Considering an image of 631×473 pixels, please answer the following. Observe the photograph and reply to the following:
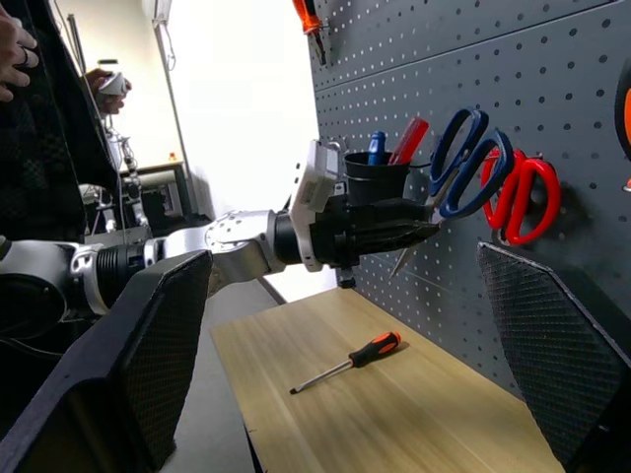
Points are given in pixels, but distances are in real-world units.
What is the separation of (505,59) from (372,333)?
0.433 metres

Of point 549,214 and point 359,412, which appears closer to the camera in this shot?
point 549,214

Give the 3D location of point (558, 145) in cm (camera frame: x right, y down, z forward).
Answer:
(20.7, -7.6, 32.2)

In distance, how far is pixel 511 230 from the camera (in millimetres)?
354

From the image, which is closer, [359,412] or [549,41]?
[549,41]

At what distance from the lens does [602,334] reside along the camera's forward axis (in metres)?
0.061

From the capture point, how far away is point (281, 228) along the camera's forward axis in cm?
33.5

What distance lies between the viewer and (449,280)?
51.0cm

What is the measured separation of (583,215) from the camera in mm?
317

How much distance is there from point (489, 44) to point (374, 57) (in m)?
0.196

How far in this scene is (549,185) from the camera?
12.73 inches

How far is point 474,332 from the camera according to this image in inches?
19.15

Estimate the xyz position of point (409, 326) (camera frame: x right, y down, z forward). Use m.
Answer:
(0.160, 0.147, 0.628)

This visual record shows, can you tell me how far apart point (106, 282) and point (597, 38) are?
42.6 centimetres

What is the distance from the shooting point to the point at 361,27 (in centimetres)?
53.5

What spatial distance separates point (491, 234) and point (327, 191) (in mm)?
218

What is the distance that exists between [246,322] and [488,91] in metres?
0.564

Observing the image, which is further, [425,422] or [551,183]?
[425,422]

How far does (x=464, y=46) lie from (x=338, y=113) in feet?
0.948

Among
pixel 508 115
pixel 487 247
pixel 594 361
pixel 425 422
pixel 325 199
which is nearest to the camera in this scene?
pixel 594 361

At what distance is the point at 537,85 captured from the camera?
0.326 meters

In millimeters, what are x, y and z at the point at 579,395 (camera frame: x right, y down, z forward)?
(46, 28, 66)

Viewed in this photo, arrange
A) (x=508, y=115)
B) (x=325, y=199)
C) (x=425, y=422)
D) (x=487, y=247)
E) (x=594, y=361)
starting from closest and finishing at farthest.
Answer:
(x=594, y=361) → (x=487, y=247) → (x=325, y=199) → (x=508, y=115) → (x=425, y=422)
